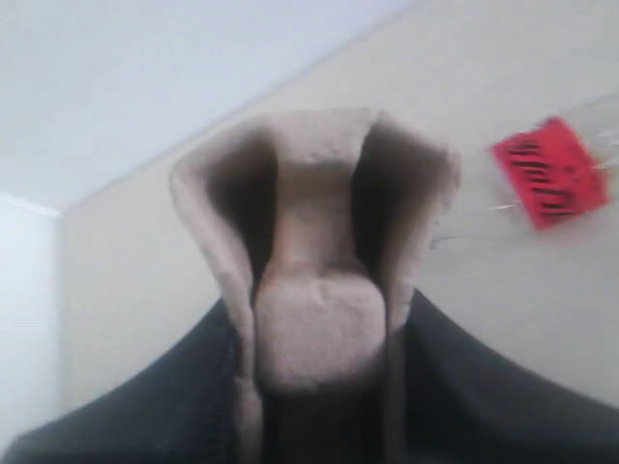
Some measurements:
Where along the depth axis is the point at (109, 254), counting from the camera, in cm? Round it.
approximately 52 centimeters
Point to a red label, then give the depth in cm.
(550, 173), 30 centimeters
